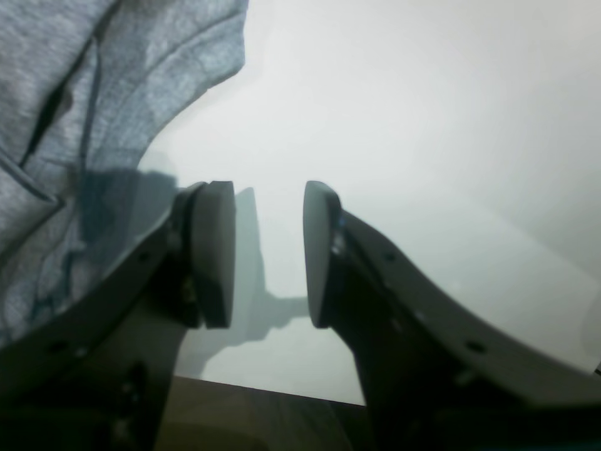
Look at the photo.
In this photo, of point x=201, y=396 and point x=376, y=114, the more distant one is point x=201, y=396.
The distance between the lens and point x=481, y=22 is 16.2 cm.
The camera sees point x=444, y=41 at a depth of 15.9 cm.
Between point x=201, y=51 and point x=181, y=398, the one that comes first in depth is point x=201, y=51.
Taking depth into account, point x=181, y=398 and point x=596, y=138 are 28.9 cm apart.
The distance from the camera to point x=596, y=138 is 21.4 cm.
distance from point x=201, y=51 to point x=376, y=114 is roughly 8.2 cm
